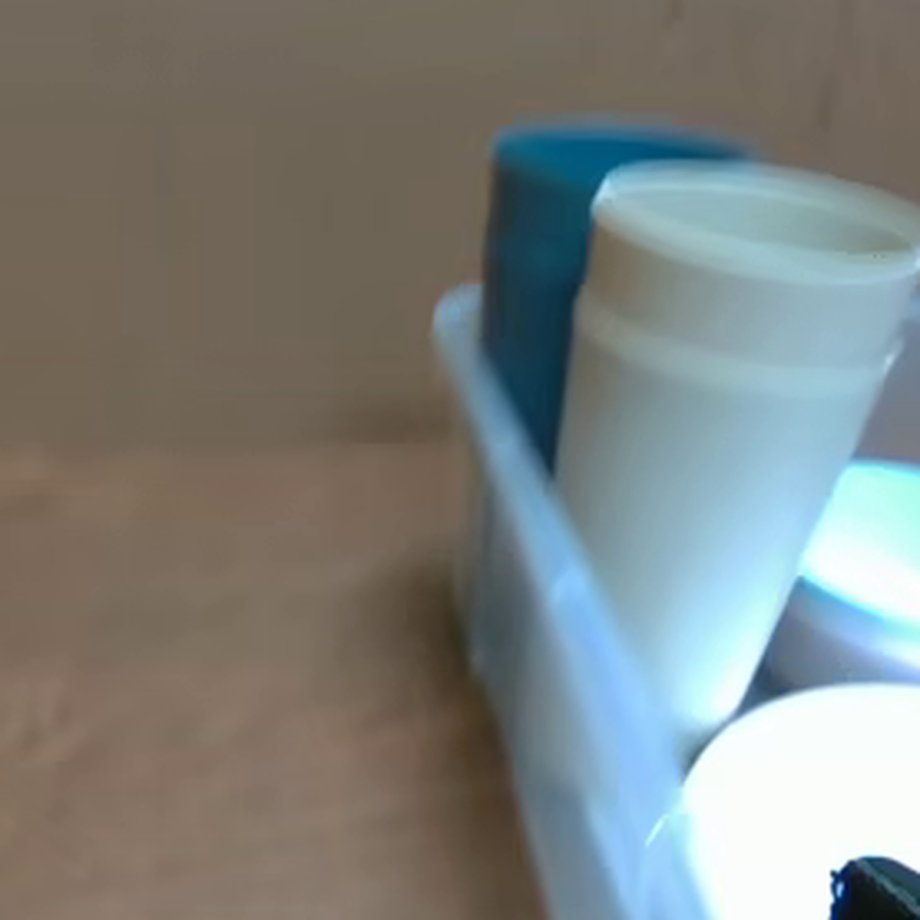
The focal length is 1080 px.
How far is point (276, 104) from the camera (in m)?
0.56
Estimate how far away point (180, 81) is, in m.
0.54
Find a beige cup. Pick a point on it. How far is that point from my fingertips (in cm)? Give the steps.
Where the fingertips would meet: pixel (293, 893), depth ≈ 9.5 cm
Beige cup: pixel (733, 428), depth ≈ 29.3 cm
Ahead = object depth - fingertip depth = 29.3 - 9.5 = 19.8 cm
Right of the fingertips ≈ 11.8 cm
Down from the fingertips ≈ -5.7 cm
Distance = sqrt(ahead^2 + right^2 + down^2) = sqrt(19.8^2 + 11.8^2 + (-5.7)^2) = 23.7 cm
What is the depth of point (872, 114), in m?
0.59
